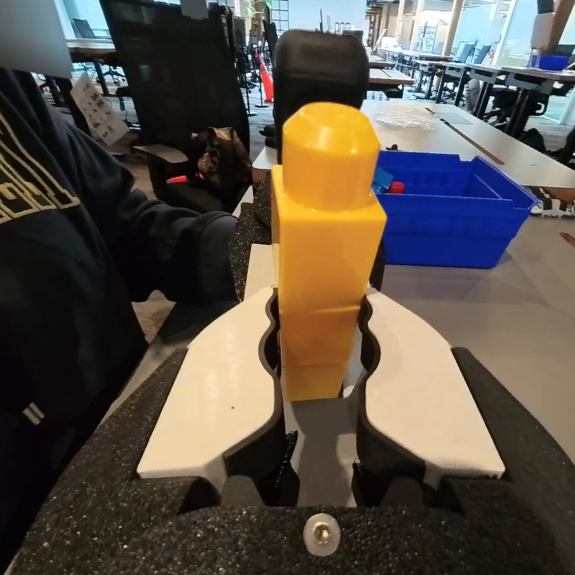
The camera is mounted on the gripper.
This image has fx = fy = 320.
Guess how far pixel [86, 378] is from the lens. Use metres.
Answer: approximately 0.257 metres
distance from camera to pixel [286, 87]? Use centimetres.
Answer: approximately 15.4 centimetres
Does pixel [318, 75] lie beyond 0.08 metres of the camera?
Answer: yep
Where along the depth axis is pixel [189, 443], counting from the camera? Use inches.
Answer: approximately 2.6 inches
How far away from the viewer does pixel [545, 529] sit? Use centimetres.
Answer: approximately 4.4 centimetres
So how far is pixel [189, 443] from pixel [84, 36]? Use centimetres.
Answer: approximately 700.2 centimetres
